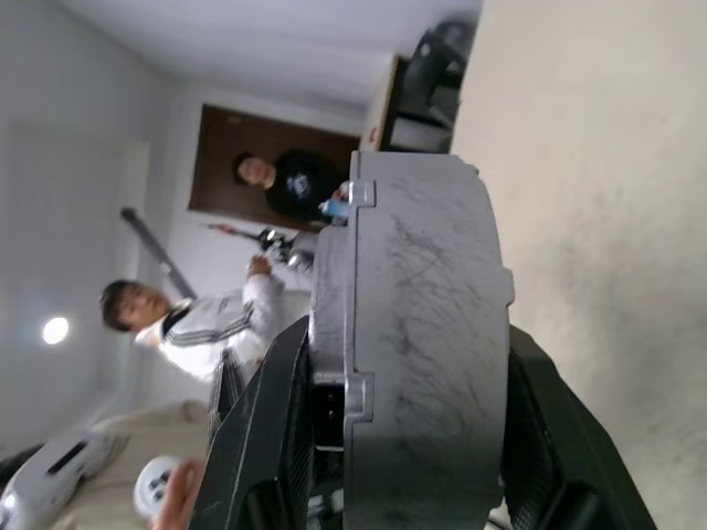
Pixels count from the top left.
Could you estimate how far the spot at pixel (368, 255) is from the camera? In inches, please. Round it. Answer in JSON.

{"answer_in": 3}

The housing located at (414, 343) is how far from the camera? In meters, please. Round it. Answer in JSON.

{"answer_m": 0.07}

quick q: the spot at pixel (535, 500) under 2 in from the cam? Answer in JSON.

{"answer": false}

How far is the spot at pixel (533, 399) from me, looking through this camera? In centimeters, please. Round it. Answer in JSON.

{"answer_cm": 7}

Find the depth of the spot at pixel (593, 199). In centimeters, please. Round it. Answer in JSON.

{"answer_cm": 27}

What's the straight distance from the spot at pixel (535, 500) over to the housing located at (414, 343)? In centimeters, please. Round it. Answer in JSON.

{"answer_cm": 3}

